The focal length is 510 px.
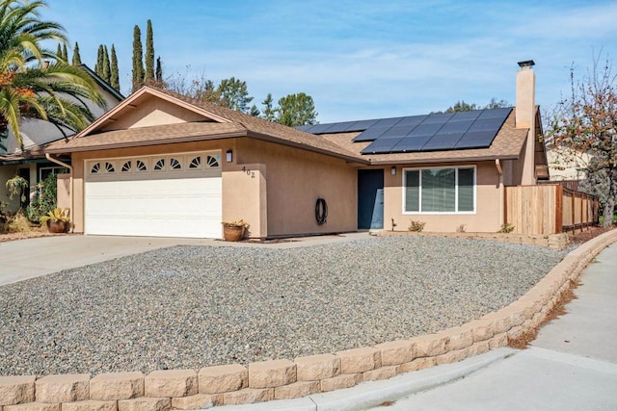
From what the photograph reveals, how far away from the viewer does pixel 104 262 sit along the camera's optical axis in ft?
28.1

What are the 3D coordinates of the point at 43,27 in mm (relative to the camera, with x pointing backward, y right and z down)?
(-16844, -8810, -5938)

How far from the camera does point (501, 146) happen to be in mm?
15109

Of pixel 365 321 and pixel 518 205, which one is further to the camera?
pixel 518 205

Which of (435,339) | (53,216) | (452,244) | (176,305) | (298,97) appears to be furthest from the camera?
(298,97)

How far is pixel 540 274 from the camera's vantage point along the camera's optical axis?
874cm

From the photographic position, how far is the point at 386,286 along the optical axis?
6.75m

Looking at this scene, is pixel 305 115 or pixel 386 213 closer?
pixel 386 213

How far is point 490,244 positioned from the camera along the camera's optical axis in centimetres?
1138

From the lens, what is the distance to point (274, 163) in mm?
13195

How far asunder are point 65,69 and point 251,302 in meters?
13.5

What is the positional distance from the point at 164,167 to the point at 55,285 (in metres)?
6.83

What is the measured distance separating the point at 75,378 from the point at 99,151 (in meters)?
11.7

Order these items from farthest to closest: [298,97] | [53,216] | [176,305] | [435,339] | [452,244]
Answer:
[298,97], [53,216], [452,244], [176,305], [435,339]

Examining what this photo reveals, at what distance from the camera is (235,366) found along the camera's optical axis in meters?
3.98

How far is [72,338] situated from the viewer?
470cm

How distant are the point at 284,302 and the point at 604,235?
13820 mm

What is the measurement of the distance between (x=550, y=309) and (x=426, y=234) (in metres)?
6.82

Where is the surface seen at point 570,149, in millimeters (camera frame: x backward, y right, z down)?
(-23422, 12117, -2589)

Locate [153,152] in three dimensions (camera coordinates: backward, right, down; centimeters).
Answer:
(-1345, -411, -141)

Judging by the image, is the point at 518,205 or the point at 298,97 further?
the point at 298,97

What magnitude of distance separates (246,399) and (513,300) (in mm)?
4294

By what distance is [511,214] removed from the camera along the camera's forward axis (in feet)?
49.5
